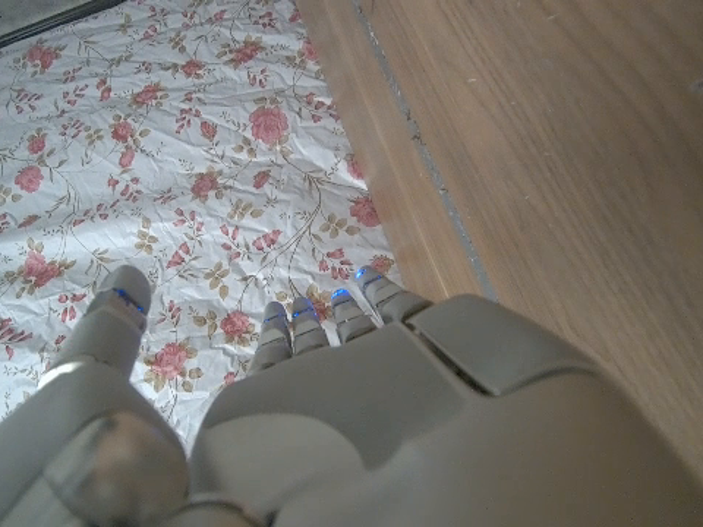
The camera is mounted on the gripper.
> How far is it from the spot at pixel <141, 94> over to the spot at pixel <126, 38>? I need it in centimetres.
Just about 19 centimetres.
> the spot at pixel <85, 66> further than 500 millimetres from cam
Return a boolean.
True
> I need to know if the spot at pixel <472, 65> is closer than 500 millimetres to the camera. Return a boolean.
True
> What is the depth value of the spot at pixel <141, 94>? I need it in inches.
That's 27 inches.
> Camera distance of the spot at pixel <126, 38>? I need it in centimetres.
About 75 centimetres.
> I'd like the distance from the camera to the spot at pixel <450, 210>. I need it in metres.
It's about 0.33 metres away.
